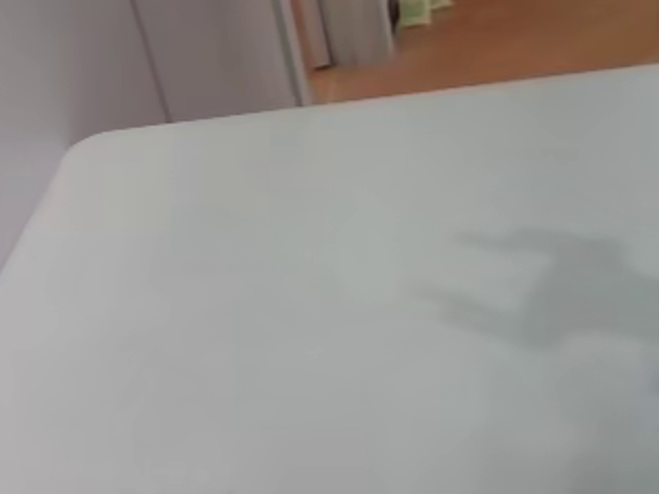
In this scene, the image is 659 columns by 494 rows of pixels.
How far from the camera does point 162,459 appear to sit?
0.667 meters

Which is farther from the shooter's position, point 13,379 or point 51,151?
point 51,151

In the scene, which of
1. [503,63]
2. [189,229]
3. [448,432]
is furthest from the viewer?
[503,63]

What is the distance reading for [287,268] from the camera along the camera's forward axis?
803 mm

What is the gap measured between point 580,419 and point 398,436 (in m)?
0.091

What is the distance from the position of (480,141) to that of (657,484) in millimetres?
352

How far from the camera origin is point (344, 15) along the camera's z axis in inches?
99.62

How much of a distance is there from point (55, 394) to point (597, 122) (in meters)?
0.410

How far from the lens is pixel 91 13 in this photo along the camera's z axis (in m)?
1.107

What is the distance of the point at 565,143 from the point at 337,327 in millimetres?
232

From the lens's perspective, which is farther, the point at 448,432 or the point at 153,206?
the point at 153,206

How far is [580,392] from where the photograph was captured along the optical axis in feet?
2.156

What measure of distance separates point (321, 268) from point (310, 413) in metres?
0.139

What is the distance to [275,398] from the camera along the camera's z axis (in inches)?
27.44

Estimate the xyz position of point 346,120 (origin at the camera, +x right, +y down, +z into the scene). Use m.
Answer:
(0.012, -0.095, 0.954)

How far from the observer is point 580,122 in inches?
34.90

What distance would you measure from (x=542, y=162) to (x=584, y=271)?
0.426 feet

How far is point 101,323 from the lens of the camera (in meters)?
0.787

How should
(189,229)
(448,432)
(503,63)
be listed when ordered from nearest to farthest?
(448,432) → (189,229) → (503,63)

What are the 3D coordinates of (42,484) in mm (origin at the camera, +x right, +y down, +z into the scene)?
(-151, 125, 665)

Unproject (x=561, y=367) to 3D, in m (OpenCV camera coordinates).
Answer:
(0.122, 0.064, 0.677)

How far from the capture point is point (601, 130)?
87.4 cm
